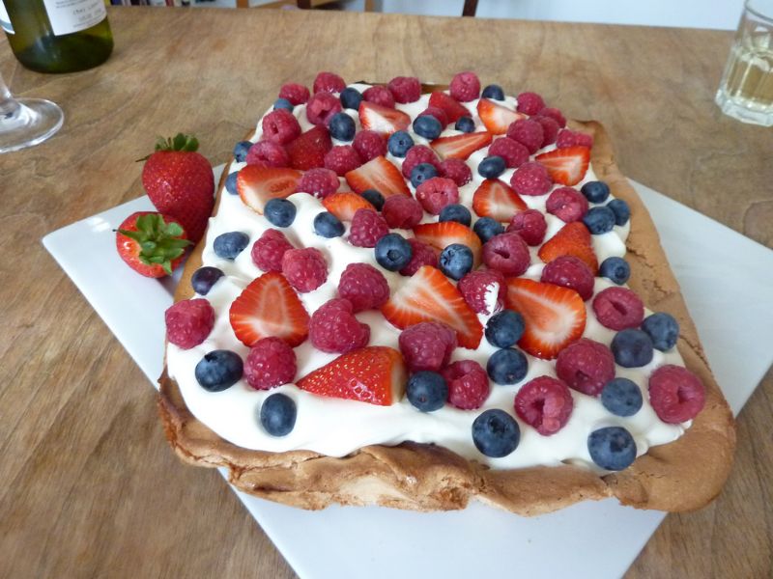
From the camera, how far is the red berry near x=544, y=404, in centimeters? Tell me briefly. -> The red berry near x=544, y=404 has a depth from the camera of 31.4 cm.
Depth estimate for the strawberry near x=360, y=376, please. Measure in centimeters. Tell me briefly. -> The distance between the lens and the strawberry near x=360, y=376 is 31.4 cm.
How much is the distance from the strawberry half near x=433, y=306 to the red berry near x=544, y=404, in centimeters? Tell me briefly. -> From the strawberry half near x=433, y=306 to the red berry near x=544, y=404 it is 5.5 cm.
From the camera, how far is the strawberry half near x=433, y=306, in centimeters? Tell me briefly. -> The range from the camera to the strawberry half near x=433, y=306 is 34.2 cm.
